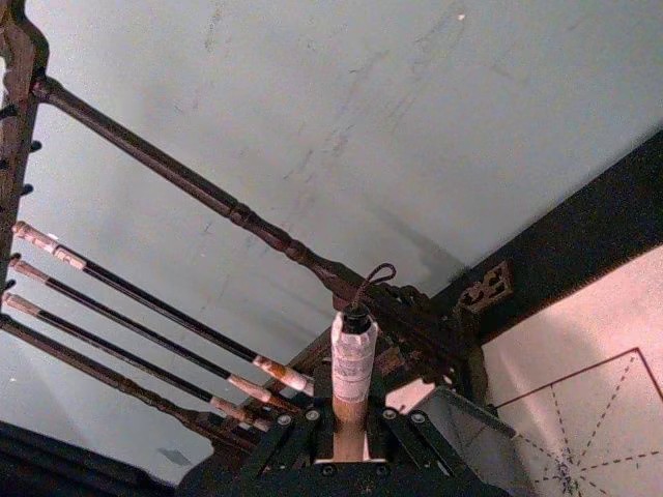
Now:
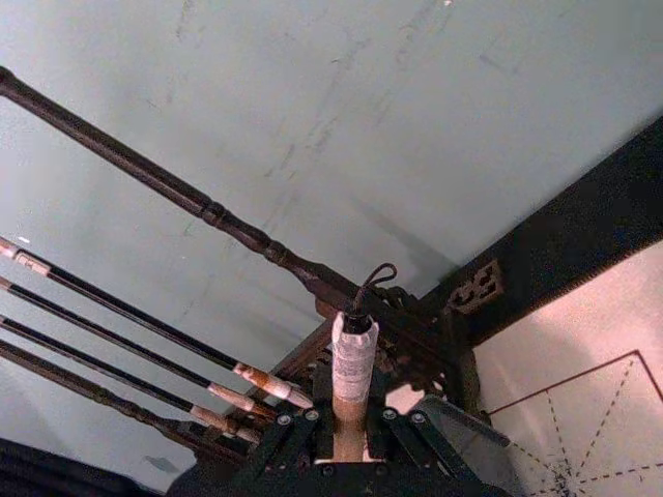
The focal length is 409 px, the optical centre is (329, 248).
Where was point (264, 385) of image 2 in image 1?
[282, 377]
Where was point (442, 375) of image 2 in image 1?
[452, 369]
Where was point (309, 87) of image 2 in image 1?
[328, 95]
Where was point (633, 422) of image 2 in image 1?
[632, 414]
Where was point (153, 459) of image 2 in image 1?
[167, 451]
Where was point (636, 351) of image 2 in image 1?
[637, 348]
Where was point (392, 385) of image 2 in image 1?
[405, 378]
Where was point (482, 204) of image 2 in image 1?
[492, 208]
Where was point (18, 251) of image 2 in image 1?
[57, 246]
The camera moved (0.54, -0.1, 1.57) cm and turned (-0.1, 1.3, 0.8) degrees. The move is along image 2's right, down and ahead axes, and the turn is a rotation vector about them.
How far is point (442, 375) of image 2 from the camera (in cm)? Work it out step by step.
Same point in image 1: (452, 369)
Lens distortion: small
With the camera's turn undone = (452, 369) rotated by (0.1, -1.3, -0.8) degrees = (444, 366)
Shift in y = 366 − 375 = -9 px, too small to triangulate
Depth by eye ≈ 26.2 cm
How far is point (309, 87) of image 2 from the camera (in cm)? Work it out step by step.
Same point in image 1: (328, 95)
Lens distortion: small
With the camera's turn undone = (328, 95) rotated by (0.1, -1.3, -0.8) degrees = (317, 94)
Shift in x = 317 − 309 = 8 px, too small to triangulate
Depth by eye ≈ 28.9 cm
